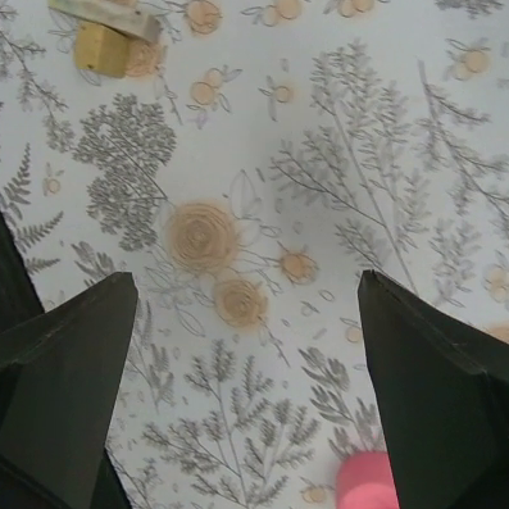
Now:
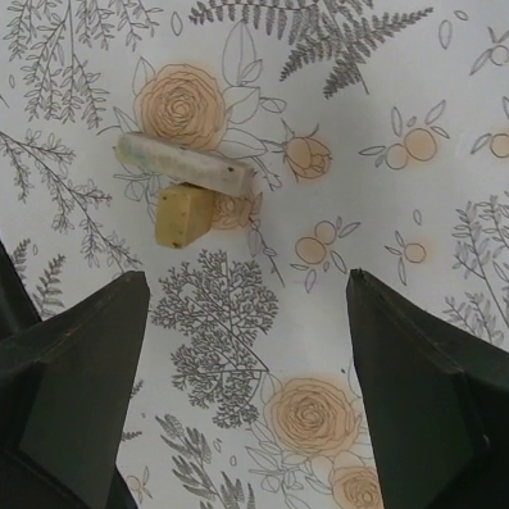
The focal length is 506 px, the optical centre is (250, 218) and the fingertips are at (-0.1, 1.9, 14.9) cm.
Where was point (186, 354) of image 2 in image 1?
[100, 186]
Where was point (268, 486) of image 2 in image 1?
[163, 303]
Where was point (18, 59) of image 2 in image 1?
out of view
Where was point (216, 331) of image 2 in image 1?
[125, 164]
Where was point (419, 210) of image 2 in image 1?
[286, 59]
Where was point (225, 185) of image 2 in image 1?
[132, 25]
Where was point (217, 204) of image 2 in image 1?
[131, 55]
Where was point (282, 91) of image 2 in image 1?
out of view
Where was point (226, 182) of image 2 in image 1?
[133, 23]
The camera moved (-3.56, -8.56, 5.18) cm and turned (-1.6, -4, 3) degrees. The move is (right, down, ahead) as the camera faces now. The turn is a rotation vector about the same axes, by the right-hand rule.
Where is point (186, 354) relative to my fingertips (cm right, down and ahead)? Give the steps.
Match in image 1: (100, 186)
Lens distortion: small
Corrected for the turn = (100, 186) rotated by (1.6, 4, -3) degrees = (136, 179)
Shift in y = 179 - 354 = -175 px
Pixels from centre = 179 - 218 = -39 px
Depth = (focal length * move down - pixels from centre * move ahead) / shift = (506 * (-8.56) - (-39) * 5.18) / (-175) = (-4331.36 - (-202.02)) / (-175) = -4129.34 / (-175) = 23.6 cm
Right of the camera = (x - centre x) * depth / focal length = (186 - 250) * 23.6 / 506 = -3.0 cm
Down from the camera = (y - centre y) * depth / focal length = (354 - 218) * 23.6 / 506 = 6.3 cm
Offset = (right, down, depth) - fingertips = (-3.0, 6.3, 23.6) - (-0.1, 1.9, 14.9) = (-2.9, 4.4, 8.7) cm
Would the fingertips close on that exact spot? no
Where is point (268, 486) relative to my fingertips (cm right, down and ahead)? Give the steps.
Match in image 1: (163, 303)
Lens distortion: small
Corrected for the turn = (163, 303) rotated by (1.6, 4, -3) degrees = (203, 291)
Shift in y = 291 - 486 = -195 px
Pixels from centre = 291 - 218 = 73 px
Depth = (focal length * move down - pixels from centre * move ahead) / shift = (506 * (-8.56) - 73 * 5.18) / (-195) = (-4331.36 - 378.14) / (-195) = -4709.5 / (-195) = 24.2 cm
Right of the camera ~ 0.9 cm
Down from the camera ~ 13.0 cm
Offset = (right, down, depth) - fingertips = (0.9, 13.0, 24.2) - (-0.1, 1.9, 14.9) = (1.0, 11.1, 9.3) cm
Would the fingertips close on that exact spot? no
